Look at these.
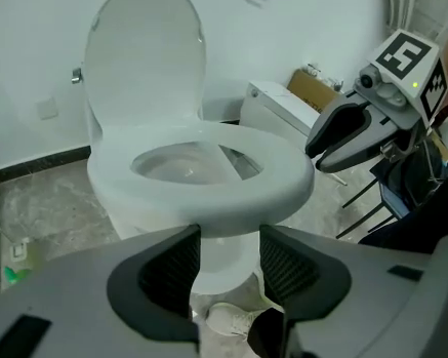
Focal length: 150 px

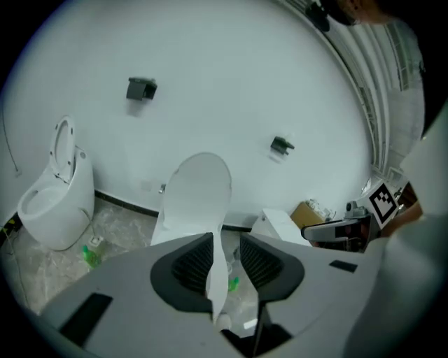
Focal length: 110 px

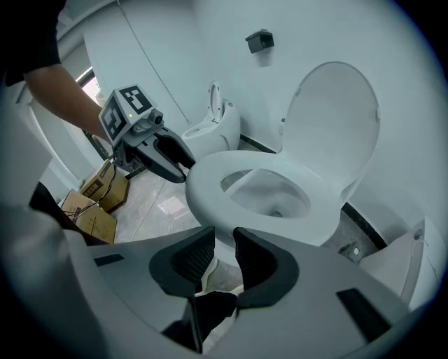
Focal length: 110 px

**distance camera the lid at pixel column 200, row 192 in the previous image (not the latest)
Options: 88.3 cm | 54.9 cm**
54.9 cm

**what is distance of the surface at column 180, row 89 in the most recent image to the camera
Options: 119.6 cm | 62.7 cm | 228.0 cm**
119.6 cm

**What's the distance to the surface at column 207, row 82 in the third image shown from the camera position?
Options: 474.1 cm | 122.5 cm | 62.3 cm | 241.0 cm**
122.5 cm

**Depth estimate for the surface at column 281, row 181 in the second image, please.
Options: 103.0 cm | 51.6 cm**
103.0 cm

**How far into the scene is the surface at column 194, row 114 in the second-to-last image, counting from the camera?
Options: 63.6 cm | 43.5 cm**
63.6 cm

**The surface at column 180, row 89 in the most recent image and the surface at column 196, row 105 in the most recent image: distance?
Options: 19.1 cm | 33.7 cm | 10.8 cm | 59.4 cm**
33.7 cm

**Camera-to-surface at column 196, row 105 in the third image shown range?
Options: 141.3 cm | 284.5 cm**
141.3 cm

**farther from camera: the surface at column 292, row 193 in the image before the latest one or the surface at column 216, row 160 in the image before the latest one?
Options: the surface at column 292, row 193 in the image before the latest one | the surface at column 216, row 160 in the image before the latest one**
the surface at column 292, row 193 in the image before the latest one

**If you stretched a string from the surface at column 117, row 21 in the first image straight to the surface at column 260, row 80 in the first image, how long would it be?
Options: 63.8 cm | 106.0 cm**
106.0 cm

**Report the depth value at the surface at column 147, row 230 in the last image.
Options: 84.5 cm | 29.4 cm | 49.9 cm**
84.5 cm

